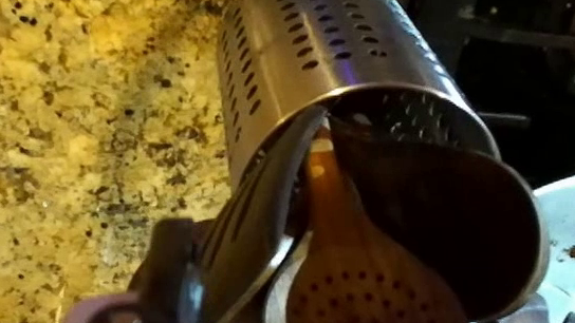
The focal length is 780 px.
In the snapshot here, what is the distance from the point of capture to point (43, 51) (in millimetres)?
476

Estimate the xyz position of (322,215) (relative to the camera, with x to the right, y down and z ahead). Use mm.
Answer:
(15, 24, 334)

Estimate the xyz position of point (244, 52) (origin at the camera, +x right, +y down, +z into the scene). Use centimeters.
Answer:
(-2.2, -5.6, 39.8)

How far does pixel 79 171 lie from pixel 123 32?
106mm

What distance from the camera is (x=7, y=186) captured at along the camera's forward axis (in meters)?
0.521

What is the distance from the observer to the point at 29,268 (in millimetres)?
558

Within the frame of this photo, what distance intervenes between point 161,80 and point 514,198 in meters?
0.256

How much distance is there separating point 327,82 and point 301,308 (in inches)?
3.75

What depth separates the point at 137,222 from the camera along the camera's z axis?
21.61 inches

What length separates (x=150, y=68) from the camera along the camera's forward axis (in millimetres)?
492

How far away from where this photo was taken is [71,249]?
554mm

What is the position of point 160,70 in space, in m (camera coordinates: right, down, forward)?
(-0.081, -0.058, 0.493)

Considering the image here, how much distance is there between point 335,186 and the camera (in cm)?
34.1

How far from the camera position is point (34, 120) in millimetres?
499

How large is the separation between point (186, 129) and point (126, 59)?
0.205ft

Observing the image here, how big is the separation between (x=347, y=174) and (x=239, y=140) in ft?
0.168

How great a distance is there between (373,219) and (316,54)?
7.8cm

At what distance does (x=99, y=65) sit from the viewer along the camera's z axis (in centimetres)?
48.6
